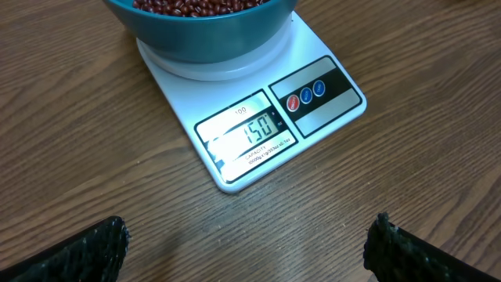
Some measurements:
The distance from the fingertips to the bowl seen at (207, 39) is 12 centimeters.
The distance from the fingertips to the white scale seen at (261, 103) is 14 centimeters.
